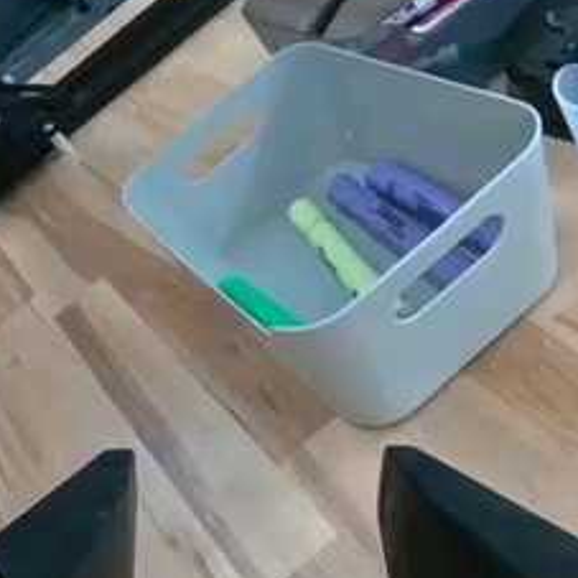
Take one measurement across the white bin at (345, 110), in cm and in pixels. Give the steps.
Real size ≈ 15.1 cm
Edge pixels: (275, 299), (482, 91)
Apparent size = √((482 − 275)² + (299 − 91)²) = 293 px
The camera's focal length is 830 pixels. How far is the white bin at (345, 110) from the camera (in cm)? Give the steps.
Depth = focal length × real size / apparent size = 830 × 15.1 / 293 = 42.8 cm
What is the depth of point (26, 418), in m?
0.50
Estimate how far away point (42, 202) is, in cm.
68.1
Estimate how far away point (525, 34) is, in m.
0.45
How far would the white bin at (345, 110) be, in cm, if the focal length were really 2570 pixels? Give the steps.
Depth = focal length × real size / apparent size = 2570 × 15.1 / 293 = 132.4 cm
